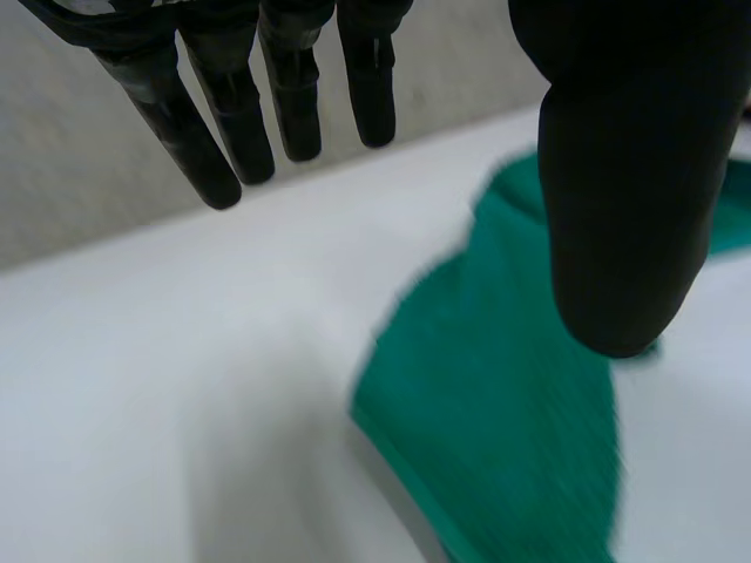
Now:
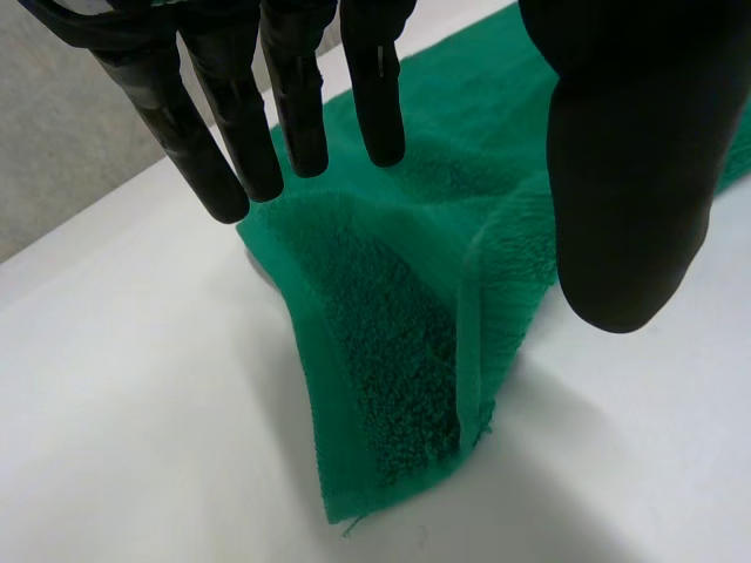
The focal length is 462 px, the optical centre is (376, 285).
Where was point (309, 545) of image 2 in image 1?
out of view
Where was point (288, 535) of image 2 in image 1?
out of view
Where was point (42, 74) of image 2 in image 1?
[29, 134]
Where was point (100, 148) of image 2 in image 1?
[62, 203]
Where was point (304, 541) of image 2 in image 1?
out of view
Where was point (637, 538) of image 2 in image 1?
out of view
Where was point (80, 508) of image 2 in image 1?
out of view
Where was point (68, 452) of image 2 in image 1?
out of view
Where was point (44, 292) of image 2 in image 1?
out of view
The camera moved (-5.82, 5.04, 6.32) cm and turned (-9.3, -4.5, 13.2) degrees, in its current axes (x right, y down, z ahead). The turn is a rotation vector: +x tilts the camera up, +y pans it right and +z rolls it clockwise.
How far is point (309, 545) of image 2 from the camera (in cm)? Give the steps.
Match in image 1: out of view, so can't triangulate
Depth by eye ≈ 15.8 cm
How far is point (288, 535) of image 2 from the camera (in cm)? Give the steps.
Match in image 1: out of view, so can't triangulate
Depth by eye ≈ 16.4 cm
